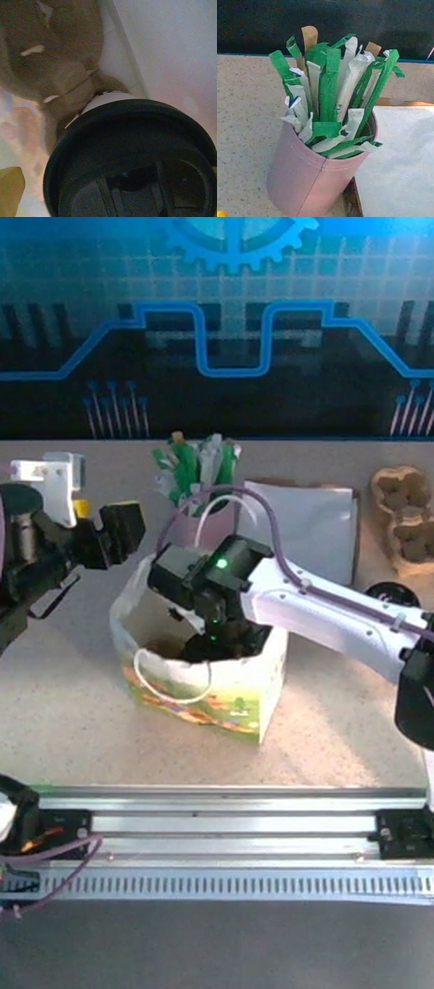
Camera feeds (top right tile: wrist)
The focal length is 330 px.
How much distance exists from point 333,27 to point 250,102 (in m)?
0.22

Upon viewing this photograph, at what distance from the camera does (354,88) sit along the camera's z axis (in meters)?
0.34

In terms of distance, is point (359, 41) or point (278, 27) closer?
point (278, 27)

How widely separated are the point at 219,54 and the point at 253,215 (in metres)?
0.32

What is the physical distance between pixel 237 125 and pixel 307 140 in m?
0.23

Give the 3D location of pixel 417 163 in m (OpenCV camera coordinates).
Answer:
(0.147, 0.087, 0.507)

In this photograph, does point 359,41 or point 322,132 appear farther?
point 359,41

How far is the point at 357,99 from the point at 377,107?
20.0cm

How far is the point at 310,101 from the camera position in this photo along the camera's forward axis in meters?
0.31

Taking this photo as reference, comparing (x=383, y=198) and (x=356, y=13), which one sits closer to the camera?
(x=383, y=198)

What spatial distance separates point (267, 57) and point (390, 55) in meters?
0.35

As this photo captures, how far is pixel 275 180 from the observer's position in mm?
407

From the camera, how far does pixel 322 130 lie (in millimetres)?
278

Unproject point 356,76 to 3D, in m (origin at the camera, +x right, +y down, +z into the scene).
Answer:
(0.032, -0.033, 0.334)

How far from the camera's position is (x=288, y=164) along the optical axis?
360mm

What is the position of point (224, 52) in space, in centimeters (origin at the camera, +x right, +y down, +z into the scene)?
(-18.6, -10.5, 61.8)

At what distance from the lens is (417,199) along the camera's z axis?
0.47 metres

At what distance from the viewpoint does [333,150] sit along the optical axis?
1.002 feet

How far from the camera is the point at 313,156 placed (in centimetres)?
32.5

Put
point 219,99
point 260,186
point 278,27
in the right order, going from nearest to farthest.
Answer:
point 260,186 < point 219,99 < point 278,27

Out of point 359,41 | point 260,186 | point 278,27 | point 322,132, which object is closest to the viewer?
point 322,132

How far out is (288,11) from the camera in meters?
0.58

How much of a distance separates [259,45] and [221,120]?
186mm
